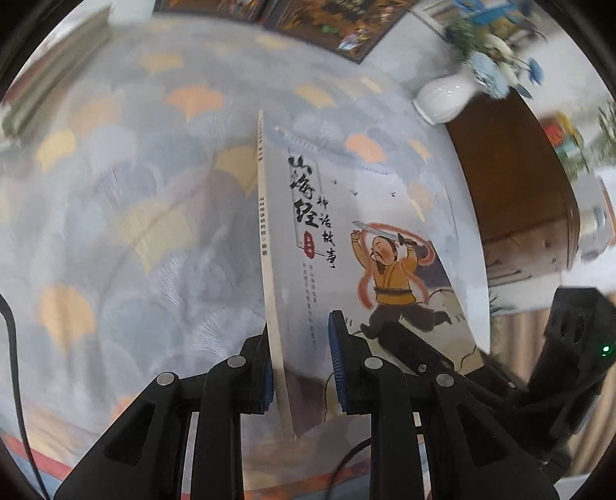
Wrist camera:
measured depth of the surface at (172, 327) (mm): 125
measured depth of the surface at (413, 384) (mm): 66
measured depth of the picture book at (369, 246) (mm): 172
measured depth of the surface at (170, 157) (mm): 144
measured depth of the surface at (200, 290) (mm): 138
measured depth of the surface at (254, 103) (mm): 189
